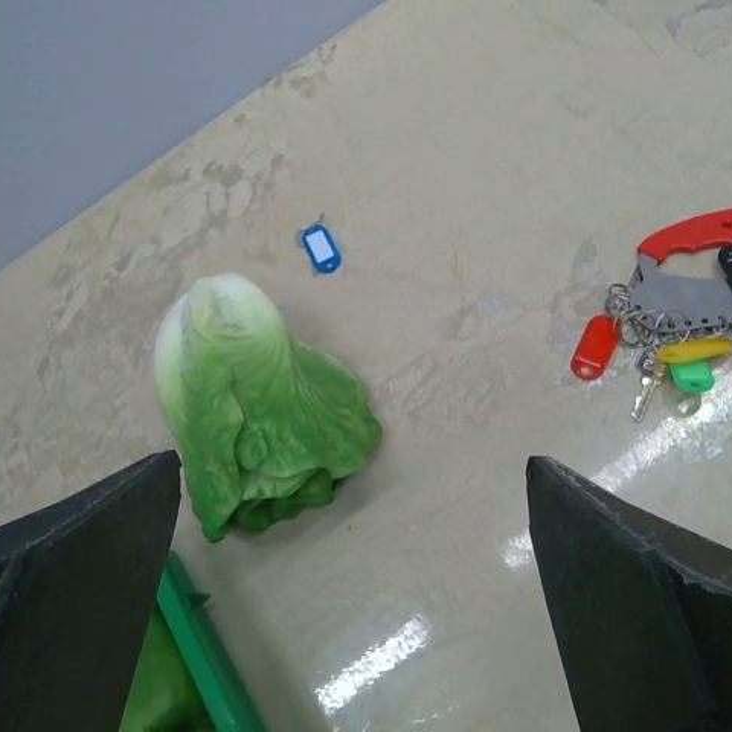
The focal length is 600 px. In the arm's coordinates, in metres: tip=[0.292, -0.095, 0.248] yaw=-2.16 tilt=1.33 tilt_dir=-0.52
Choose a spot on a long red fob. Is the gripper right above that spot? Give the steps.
Long red fob: pixel (598, 342)
Spot straight below the gripper: (473, 590)
Offset right in the image ≈ 0.094 m
Offset up in the image ≈ 0.152 m
Image right, in the arm's axes = (cos(yaw), sin(yaw)) = (cos(-2.16), sin(-2.16)) = (-0.556, -0.831)
Image up, in the arm's axes = (-sin(yaw), cos(yaw)) = (0.831, -0.556)
Move = offset right × image right + offset up × image up = 0.094 × (-0.556, -0.831) + 0.152 × (0.831, -0.556) = (0.074, -0.163) m
Goal = tip + move = (0.292, -0.095) + (0.074, -0.163) = (0.366, -0.258) m
Distance to move = √(0.074² + (-0.163)²) = 0.179 m
Lined up (within 0.02 m)? 0.179 ≥ 0.02, so no
